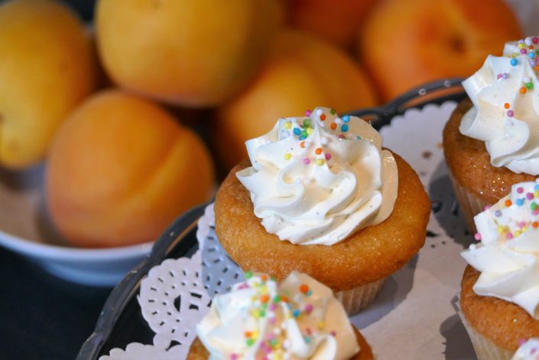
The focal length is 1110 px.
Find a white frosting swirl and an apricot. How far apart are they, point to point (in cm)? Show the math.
White frosting swirl: at (320, 178), depth ≈ 33.7 cm
Apricot: at (123, 171), depth ≈ 38.8 cm
Offset across the image ≈ 6.7 cm
Depth offset = 38.8 - 33.7 = 5.1 cm
Total distance = √(offset across the image² + depth offset²) = √(6.7² + 5.1²) = 8.4 cm
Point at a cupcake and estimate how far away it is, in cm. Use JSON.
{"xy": [323, 205], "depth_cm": 33.7}
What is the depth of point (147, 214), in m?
0.395
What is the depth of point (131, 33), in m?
0.389
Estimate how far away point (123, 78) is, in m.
0.402
